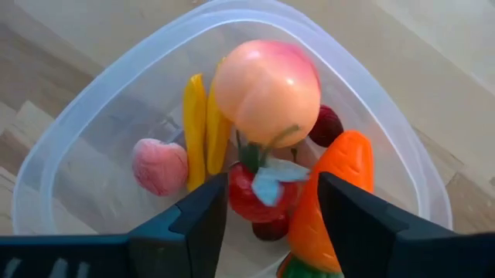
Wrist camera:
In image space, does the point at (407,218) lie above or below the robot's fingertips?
Below.
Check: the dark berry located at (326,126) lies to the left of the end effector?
No.
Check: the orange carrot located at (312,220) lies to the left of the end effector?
No.
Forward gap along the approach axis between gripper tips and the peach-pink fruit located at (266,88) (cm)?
1 cm.
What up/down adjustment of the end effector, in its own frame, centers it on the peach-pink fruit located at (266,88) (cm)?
Up 4 cm.
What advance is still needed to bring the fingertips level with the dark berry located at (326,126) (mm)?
36 mm.
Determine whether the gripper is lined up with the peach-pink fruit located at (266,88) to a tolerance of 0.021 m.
No.
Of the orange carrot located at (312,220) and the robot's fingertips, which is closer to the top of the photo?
The robot's fingertips.
